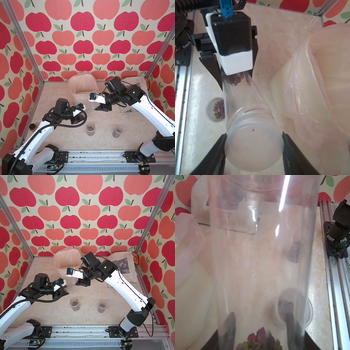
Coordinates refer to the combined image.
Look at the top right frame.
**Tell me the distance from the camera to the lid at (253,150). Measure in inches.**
3.4

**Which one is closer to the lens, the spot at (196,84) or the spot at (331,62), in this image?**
spot at (331,62)

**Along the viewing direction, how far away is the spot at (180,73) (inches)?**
14.0

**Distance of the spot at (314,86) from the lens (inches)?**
7.8

